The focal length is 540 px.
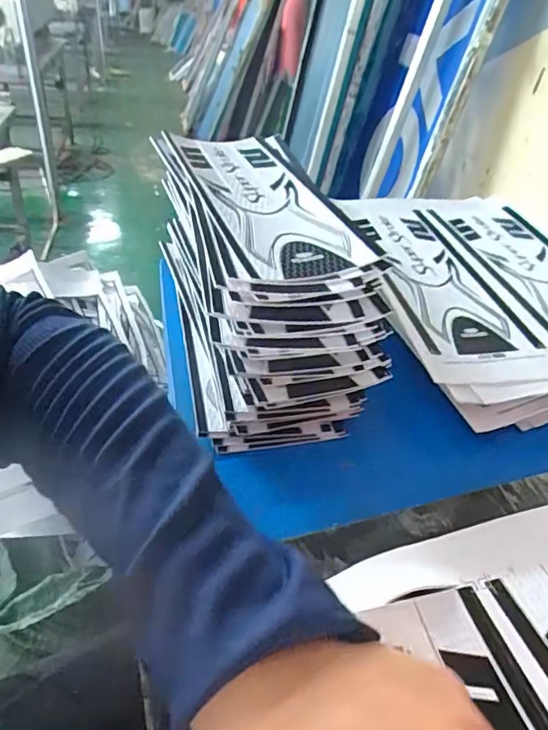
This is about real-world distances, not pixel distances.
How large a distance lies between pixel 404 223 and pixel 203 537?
478 millimetres

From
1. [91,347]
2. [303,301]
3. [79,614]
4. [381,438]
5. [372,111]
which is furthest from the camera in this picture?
[372,111]

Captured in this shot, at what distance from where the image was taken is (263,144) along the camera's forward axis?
0.53 m

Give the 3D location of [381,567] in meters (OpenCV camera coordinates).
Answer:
(0.055, 0.103, 0.273)

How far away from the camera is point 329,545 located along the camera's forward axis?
28.6cm

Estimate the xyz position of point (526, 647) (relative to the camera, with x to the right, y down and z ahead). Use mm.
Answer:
(119, 133, 252)

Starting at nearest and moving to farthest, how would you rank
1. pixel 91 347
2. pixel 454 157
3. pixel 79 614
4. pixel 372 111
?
pixel 91 347, pixel 79 614, pixel 454 157, pixel 372 111

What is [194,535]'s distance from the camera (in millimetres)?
208

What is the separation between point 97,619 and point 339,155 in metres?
1.85

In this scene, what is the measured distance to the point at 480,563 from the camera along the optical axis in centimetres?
28.2

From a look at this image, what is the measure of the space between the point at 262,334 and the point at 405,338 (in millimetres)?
106

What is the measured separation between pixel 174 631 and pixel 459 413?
10.47 inches

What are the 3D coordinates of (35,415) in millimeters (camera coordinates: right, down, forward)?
(-115, 24, 260)

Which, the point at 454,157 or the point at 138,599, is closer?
the point at 138,599

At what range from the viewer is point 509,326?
0.45m

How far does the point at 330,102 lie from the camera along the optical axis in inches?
83.85

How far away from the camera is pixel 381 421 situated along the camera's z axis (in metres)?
0.38

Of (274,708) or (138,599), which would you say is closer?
(274,708)

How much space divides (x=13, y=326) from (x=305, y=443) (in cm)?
19.9

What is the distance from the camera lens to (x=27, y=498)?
2.199ft

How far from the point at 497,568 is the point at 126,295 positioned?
30.13 inches

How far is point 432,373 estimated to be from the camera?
38.2 centimetres

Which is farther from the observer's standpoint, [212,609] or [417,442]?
[417,442]
